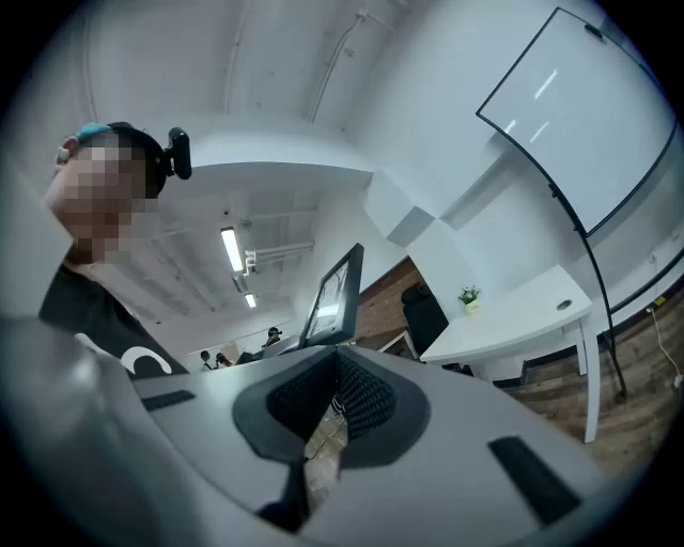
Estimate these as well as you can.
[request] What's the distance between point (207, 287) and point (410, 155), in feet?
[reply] 17.1 feet
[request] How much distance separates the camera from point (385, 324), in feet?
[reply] 7.0 feet
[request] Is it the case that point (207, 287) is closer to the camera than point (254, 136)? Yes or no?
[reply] no
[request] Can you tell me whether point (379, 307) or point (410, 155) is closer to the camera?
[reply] point (410, 155)
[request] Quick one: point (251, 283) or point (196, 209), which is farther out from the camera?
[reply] point (251, 283)
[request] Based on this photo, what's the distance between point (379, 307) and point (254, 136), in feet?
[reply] 7.6 feet
